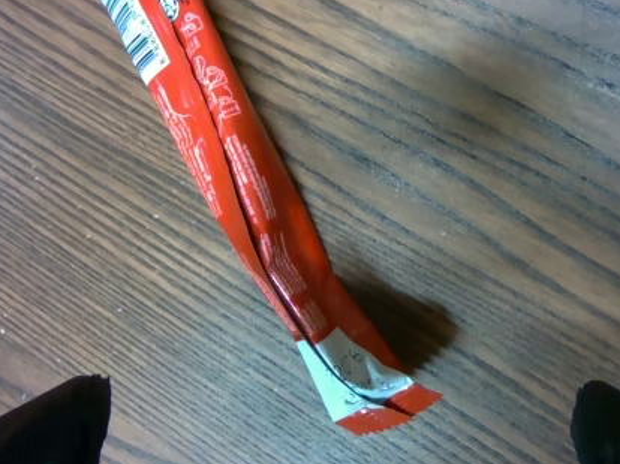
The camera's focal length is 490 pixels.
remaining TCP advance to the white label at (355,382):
0.02m.
